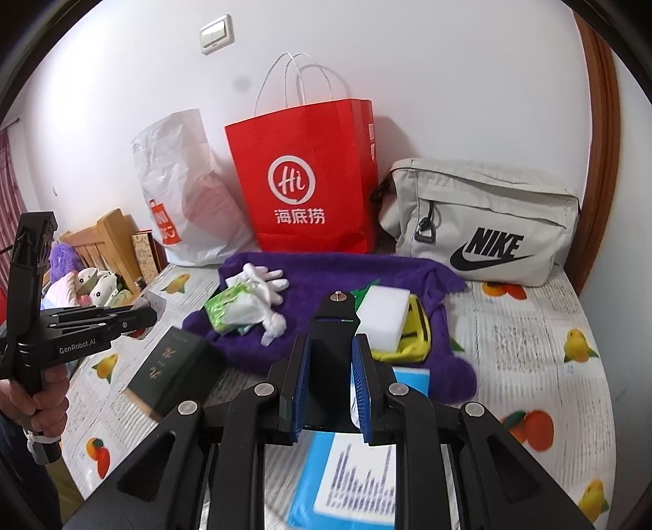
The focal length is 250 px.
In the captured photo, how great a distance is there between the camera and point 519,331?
0.27 metres

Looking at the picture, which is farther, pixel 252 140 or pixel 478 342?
pixel 252 140

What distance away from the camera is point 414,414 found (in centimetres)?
6.2

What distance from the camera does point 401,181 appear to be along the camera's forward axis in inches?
13.72

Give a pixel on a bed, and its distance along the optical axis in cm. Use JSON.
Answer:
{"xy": [529, 326], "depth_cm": 27.5}

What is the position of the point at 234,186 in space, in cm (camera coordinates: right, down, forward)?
(-23.5, -22.0, 54.6)

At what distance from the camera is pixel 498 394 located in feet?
0.71

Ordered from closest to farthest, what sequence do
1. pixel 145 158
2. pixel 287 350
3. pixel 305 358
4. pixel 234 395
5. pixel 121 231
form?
pixel 305 358, pixel 234 395, pixel 287 350, pixel 145 158, pixel 121 231

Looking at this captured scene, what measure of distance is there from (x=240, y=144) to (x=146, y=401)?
40.4cm

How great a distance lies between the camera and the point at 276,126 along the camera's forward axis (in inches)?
13.00

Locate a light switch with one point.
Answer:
[217,34]

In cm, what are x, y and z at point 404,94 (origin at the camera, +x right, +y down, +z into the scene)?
(12.9, -32.4, 34.6)

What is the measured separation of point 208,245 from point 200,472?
0.47m

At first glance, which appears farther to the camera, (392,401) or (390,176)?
(390,176)

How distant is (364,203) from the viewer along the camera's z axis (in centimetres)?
37.6

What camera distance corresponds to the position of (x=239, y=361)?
0.905ft

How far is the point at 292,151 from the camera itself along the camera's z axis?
0.35 metres

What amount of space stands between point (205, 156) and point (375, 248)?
370 mm

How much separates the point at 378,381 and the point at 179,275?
553 millimetres
